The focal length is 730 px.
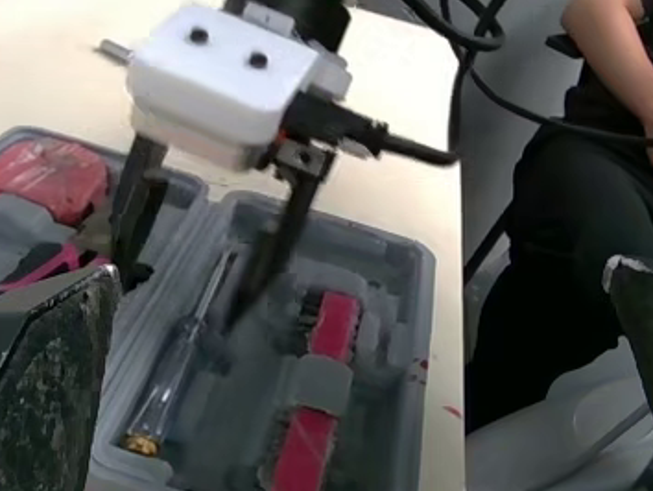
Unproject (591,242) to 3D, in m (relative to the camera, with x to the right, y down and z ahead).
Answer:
(0.312, -0.003, 0.862)

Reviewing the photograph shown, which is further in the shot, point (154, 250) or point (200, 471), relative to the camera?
point (154, 250)

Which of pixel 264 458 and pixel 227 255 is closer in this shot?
pixel 264 458

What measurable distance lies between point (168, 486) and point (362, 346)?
112 millimetres

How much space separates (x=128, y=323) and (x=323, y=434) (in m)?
0.09

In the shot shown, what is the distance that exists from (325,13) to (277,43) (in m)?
0.05

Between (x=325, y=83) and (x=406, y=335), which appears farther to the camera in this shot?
(x=406, y=335)

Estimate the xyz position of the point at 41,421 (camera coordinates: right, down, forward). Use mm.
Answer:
(-29, 18, 74)

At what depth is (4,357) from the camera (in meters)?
0.07

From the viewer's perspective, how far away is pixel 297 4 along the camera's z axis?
0.26 metres

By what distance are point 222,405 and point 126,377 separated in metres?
0.04

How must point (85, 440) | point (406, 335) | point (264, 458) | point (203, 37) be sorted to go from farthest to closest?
point (406, 335)
point (264, 458)
point (203, 37)
point (85, 440)

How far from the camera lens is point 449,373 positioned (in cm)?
34.2

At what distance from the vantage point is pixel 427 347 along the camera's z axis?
0.32 metres

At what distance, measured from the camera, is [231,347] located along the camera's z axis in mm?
309

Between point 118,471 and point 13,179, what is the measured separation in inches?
7.04

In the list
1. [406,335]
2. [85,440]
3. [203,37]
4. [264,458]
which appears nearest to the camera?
[85,440]

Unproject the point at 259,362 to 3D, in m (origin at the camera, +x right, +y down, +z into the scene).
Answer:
(-0.028, 0.049, 0.307)

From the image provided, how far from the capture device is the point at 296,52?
0.22 m

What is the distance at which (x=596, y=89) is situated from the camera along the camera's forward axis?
1.03 meters

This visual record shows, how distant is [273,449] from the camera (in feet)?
0.87

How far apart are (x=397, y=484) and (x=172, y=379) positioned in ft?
0.31

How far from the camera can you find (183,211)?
1.214ft
